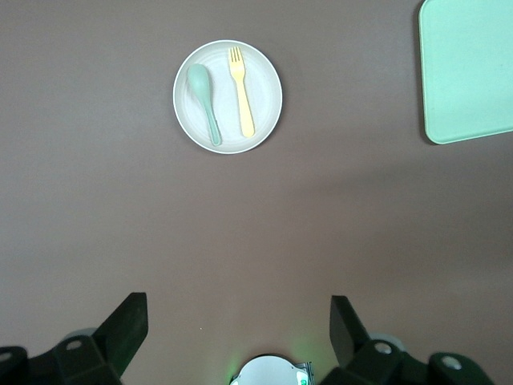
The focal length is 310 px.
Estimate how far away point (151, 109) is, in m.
0.585
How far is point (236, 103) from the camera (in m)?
0.585
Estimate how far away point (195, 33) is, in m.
0.556
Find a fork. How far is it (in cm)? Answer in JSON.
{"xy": [241, 93], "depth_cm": 57.4}
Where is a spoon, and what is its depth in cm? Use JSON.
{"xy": [205, 96], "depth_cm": 56.8}
